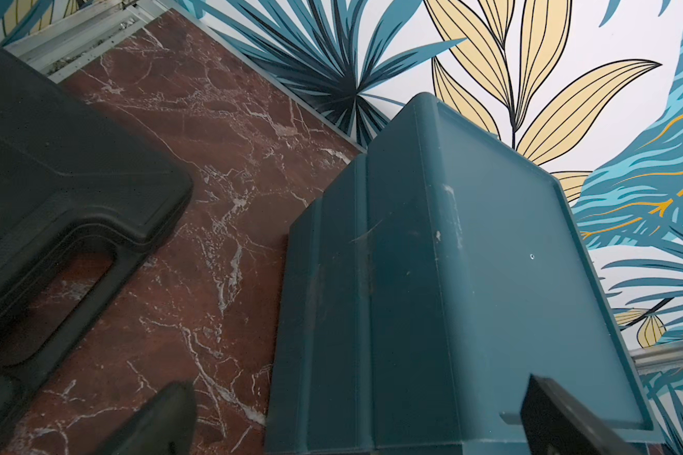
how far r the fingers from the black case at (x=5, y=179)
Use a full sentence. -> The black case at (x=5, y=179) is located 260mm from the end effector's fingertips.
